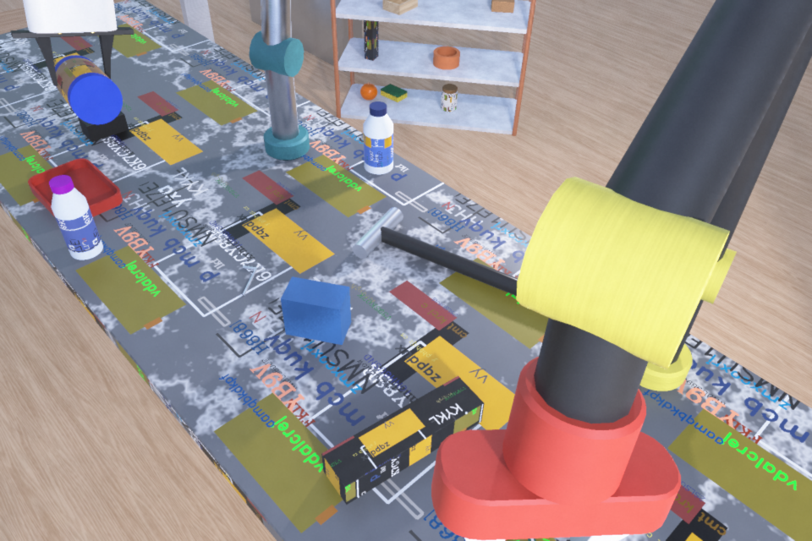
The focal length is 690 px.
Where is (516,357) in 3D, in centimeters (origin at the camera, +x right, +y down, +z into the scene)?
(14.9, 11.7, 93.3)

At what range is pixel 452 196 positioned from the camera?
1.197 m

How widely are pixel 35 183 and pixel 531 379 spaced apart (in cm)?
111.4

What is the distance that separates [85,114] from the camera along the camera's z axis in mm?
752

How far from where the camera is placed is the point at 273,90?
1.189m

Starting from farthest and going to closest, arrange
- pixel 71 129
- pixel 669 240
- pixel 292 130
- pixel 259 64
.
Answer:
pixel 71 129, pixel 292 130, pixel 259 64, pixel 669 240

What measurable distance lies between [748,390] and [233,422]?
66.1cm

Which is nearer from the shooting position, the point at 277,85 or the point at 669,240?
the point at 669,240

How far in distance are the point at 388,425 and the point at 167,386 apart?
29.9 centimetres

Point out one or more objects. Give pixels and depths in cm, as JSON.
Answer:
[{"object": "block", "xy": [316, 310], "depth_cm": 90.7}]

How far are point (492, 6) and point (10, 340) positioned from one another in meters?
1.916

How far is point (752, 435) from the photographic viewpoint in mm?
848

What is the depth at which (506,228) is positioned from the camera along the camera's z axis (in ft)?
3.725

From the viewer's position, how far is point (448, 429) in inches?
32.03

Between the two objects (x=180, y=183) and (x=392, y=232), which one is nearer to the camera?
(x=392, y=232)

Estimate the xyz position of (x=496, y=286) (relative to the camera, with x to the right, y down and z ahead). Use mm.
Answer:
(134, 23, 1017)

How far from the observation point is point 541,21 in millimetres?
3509

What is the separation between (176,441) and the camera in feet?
5.437
